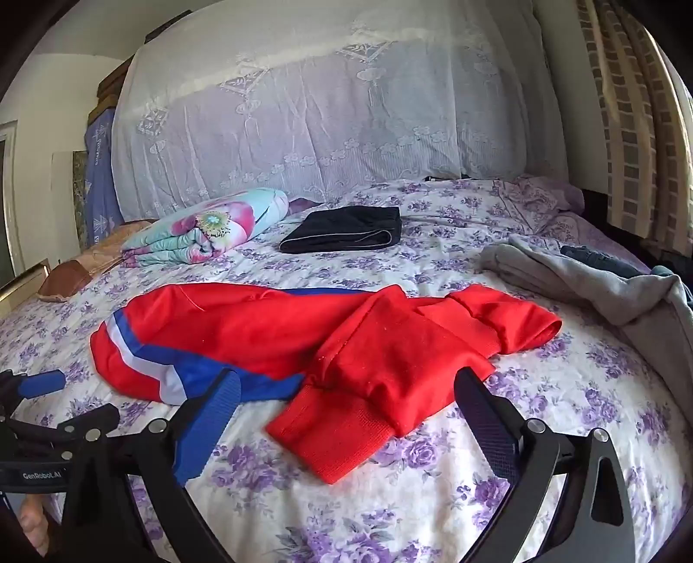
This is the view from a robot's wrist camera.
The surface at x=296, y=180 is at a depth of 85.7 centimeters.
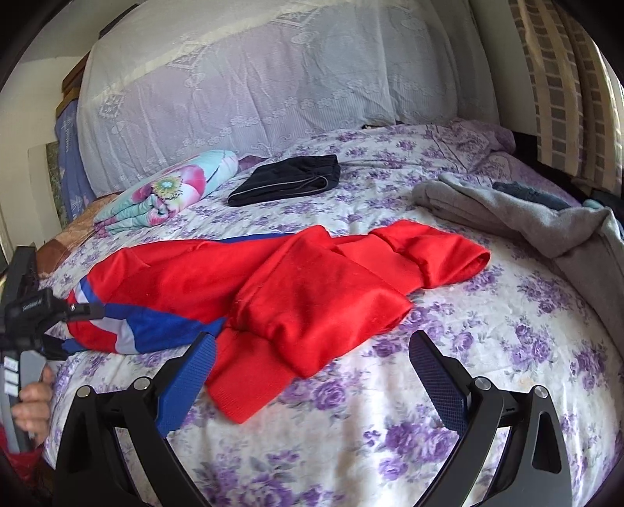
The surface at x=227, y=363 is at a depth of 14.6 centimeters.
